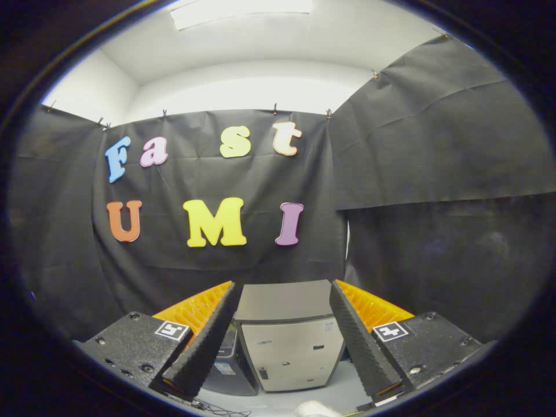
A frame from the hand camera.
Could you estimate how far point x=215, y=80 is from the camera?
about 104.6 centimeters
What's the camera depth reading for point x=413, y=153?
about 49.1 centimeters
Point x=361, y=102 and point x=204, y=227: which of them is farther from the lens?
point x=204, y=227
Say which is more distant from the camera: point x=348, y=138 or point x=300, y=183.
point x=300, y=183
